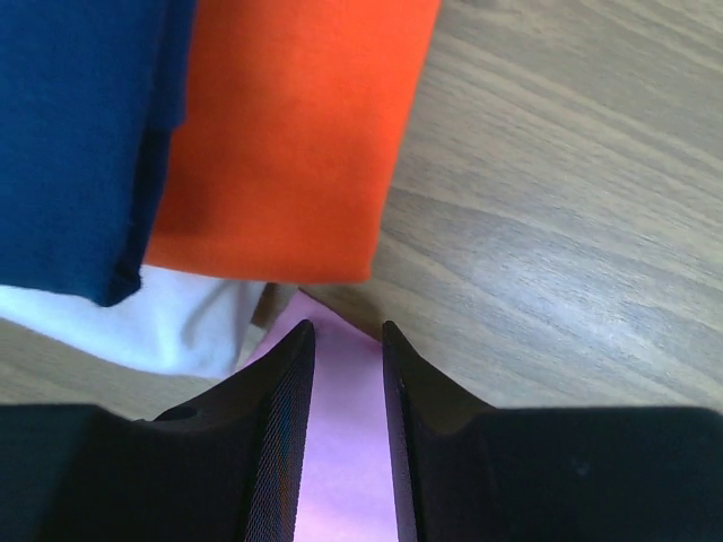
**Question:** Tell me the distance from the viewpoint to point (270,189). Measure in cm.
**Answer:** 10.2 centimetres

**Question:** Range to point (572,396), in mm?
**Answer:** 159 millimetres

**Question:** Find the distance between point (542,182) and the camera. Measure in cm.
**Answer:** 14.6 centimetres

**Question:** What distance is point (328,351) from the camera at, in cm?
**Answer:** 15.7 centimetres

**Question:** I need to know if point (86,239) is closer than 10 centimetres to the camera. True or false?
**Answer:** true

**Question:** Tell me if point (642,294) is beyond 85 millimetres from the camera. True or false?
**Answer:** true

